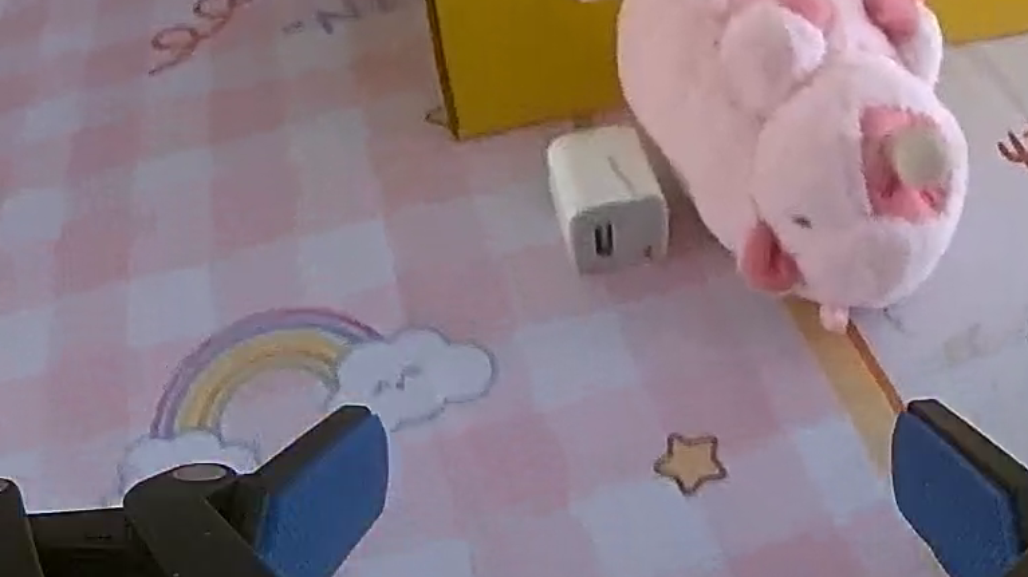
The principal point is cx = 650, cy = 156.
Operator: If the camera's axes are x right, y down, z forward, what are the coordinates of the pink plush toy relative to the camera, in centimeters?
Robot: (3.4, -1.8, 23.0)
